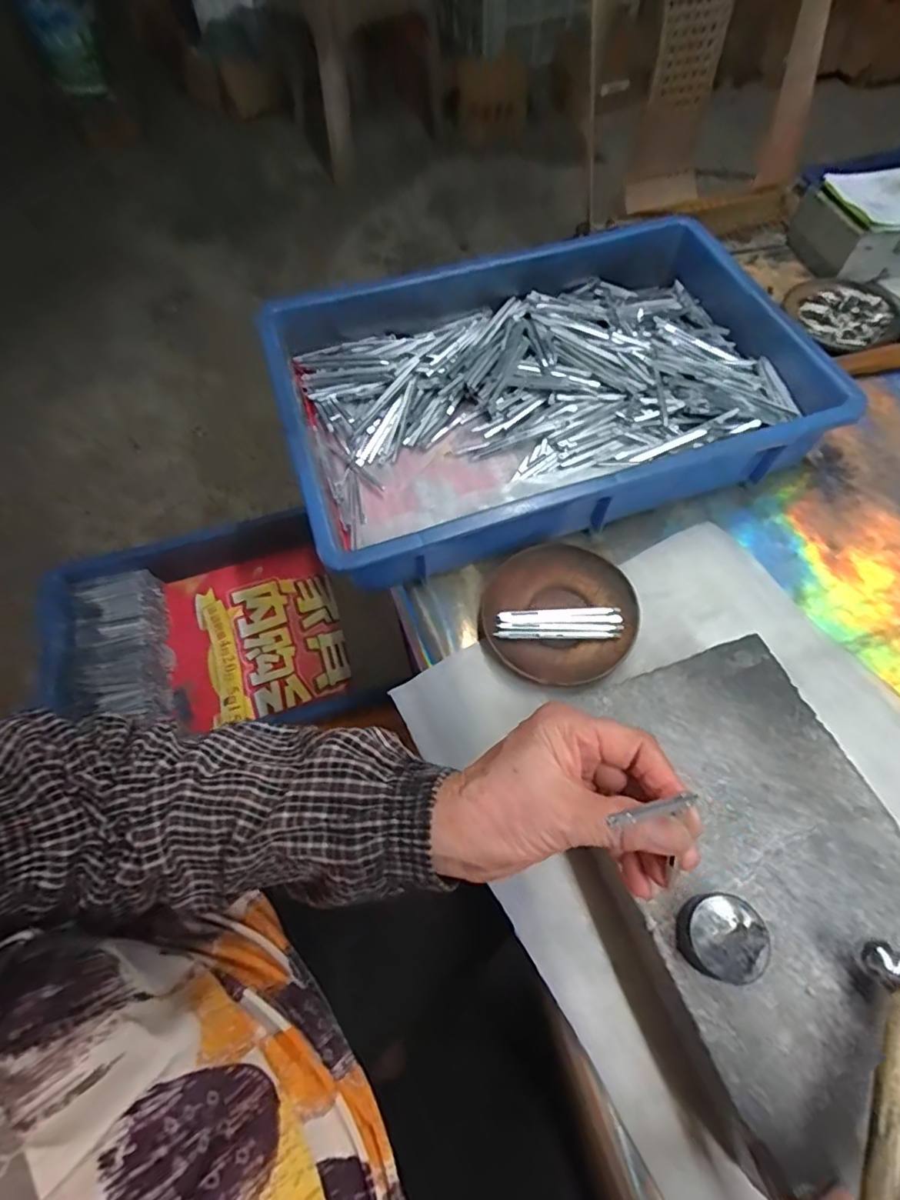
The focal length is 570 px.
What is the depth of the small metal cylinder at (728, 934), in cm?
28.6
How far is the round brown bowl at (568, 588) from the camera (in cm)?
43.2
